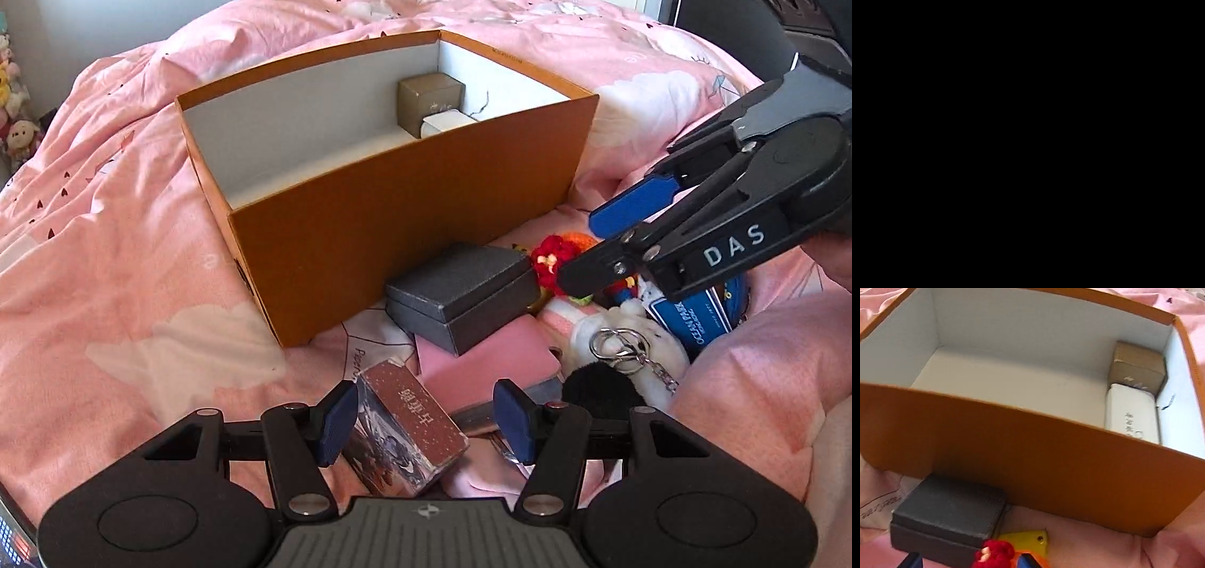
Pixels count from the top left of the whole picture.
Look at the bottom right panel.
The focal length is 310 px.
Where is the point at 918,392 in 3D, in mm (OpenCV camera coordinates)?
(-72, -25, 192)

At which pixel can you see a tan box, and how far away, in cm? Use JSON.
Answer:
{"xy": [1137, 364], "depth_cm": 33.9}

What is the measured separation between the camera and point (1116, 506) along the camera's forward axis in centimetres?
24.1

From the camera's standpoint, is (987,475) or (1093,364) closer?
(987,475)

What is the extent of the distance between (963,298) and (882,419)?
212 mm

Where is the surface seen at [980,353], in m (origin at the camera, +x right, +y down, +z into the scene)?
(-0.067, -0.101, 0.415)

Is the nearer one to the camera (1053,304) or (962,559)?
(962,559)

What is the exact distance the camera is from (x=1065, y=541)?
0.835 feet

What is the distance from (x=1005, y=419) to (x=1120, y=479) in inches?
3.57

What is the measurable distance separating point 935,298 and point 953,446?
0.237 m

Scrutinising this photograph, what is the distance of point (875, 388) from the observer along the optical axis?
19.6 cm

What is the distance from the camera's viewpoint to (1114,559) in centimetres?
24.3

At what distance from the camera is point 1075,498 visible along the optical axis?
0.800 ft

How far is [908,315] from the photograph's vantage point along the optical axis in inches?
12.48

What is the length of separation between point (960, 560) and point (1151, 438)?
0.726ft

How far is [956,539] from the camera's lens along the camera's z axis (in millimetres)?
197

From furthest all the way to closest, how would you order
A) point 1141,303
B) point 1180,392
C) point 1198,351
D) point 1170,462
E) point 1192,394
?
point 1198,351 → point 1141,303 → point 1180,392 → point 1192,394 → point 1170,462

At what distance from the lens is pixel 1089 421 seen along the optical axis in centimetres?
35.0
